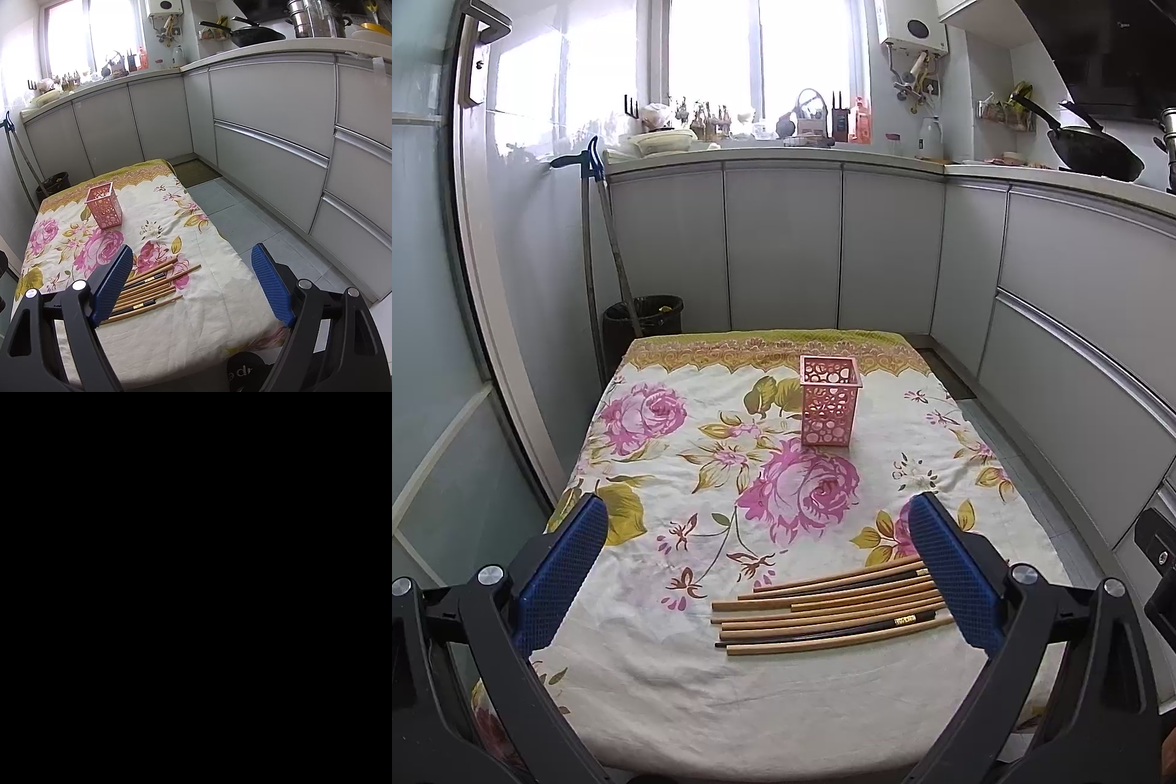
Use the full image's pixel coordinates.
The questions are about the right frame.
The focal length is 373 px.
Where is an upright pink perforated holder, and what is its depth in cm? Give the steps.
Position in the image: (828, 408)
Edges: (831, 356), (831, 446)
Size in pixels = 446 − 356 = 90 px
Actual size ≈ 12.3 cm
Distance = focal length × actual size ÷ size in pixels = 373 × 12.3 ÷ 90 = 51.0 cm
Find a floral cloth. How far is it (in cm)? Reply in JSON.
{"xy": [724, 483], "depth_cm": 44.3}
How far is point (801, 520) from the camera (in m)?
0.391
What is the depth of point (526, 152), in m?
0.560
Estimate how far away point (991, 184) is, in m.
0.824
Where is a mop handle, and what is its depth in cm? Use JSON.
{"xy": [587, 243], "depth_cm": 76.8}
